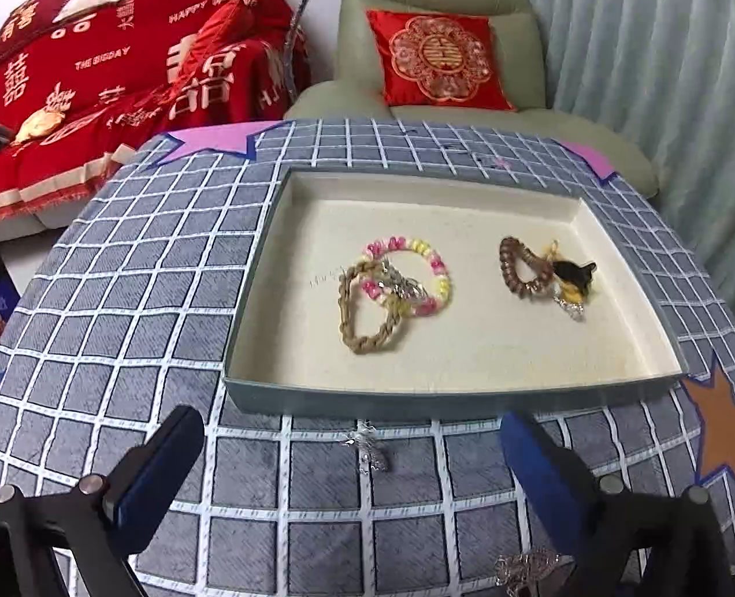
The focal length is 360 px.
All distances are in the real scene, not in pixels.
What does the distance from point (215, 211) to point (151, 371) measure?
0.568 feet

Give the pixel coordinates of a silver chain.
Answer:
[524, 581]

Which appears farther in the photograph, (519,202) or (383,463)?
(519,202)

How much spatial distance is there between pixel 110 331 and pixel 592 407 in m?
0.33

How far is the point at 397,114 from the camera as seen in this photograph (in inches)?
34.00

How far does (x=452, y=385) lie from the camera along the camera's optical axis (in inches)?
7.63

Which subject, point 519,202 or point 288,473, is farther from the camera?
point 519,202

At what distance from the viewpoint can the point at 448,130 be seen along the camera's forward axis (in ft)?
1.56

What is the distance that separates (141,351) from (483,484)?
21.9 centimetres

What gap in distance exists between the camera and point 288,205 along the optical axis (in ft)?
0.93

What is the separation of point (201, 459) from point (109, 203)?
0.32 meters

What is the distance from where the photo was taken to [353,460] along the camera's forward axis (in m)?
0.16

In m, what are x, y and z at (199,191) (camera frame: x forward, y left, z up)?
(0.329, 0.173, 0.112)

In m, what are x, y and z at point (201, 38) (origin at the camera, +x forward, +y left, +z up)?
(0.772, 0.483, 0.788)

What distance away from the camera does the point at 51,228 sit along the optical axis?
37.88 inches

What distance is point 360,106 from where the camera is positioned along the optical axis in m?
0.72

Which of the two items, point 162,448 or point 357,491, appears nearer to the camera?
point 162,448

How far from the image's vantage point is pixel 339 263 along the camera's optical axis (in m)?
0.26
